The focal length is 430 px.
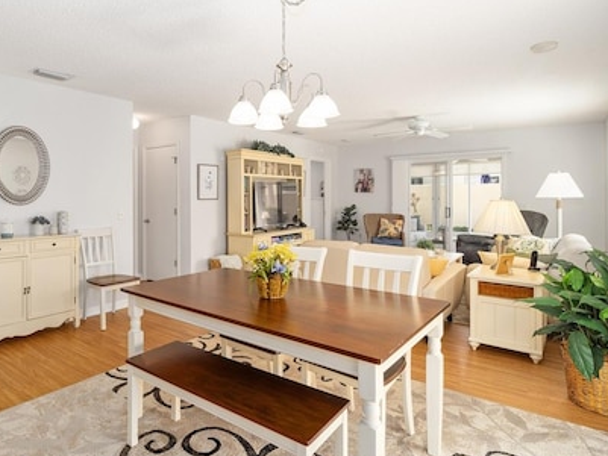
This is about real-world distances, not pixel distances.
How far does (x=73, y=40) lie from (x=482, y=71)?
11.4 feet

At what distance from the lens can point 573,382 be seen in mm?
3127

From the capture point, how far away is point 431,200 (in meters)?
8.65

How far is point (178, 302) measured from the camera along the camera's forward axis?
2.15 m

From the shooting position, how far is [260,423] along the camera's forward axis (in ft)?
5.75

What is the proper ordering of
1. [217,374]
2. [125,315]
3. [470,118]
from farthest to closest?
[470,118]
[125,315]
[217,374]

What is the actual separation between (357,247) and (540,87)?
255 cm

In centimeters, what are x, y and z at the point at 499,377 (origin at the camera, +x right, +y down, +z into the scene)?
(136, 106, 346)

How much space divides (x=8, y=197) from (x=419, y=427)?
12.2 ft

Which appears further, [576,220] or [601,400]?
[576,220]

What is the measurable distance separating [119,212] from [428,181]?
6.03 m

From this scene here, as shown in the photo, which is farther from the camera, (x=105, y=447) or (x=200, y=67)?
(x=200, y=67)

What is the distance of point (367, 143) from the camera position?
29.0ft

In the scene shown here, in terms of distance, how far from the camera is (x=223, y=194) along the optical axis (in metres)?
6.19

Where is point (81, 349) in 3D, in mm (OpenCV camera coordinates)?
(-1927, 1045, 3484)

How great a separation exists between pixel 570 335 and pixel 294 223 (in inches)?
184

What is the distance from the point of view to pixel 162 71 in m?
3.53

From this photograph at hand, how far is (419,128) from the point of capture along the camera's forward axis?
602 cm

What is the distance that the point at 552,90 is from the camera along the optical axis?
490cm

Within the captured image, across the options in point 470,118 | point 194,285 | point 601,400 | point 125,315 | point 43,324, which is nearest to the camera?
point 194,285

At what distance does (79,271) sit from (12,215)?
89 centimetres

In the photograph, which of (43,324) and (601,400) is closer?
(601,400)

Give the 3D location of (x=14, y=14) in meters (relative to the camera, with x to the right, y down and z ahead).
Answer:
(-1.77, -1.31, 2.27)
